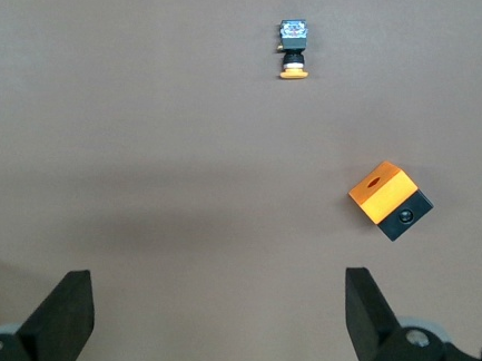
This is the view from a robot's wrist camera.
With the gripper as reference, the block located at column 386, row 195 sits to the right.
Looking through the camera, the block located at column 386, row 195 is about 21.7 in away.
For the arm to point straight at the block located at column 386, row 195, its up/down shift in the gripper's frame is 3.2 in down.
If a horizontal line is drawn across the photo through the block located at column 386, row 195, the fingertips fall below it.
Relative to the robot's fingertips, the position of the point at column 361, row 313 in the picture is lower.
